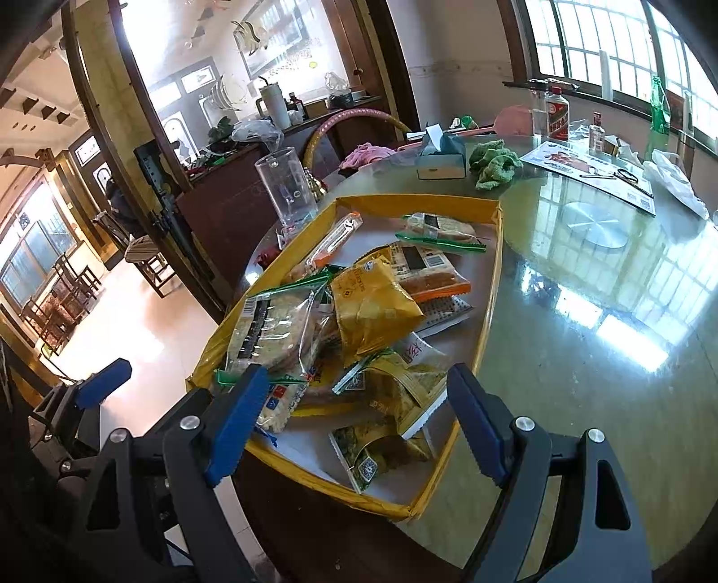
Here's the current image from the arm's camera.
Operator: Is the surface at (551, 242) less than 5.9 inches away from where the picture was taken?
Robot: No
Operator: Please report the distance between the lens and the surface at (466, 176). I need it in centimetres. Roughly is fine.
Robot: Depth: 45 centimetres.
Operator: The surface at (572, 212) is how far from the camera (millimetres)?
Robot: 319 millimetres, roughly.
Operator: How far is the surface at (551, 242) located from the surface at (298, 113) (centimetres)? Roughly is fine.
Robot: Close to 135 centimetres.
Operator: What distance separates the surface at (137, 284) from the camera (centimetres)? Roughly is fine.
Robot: Depth: 249 centimetres.
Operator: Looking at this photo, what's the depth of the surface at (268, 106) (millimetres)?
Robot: The surface at (268, 106) sits about 1092 millimetres away.
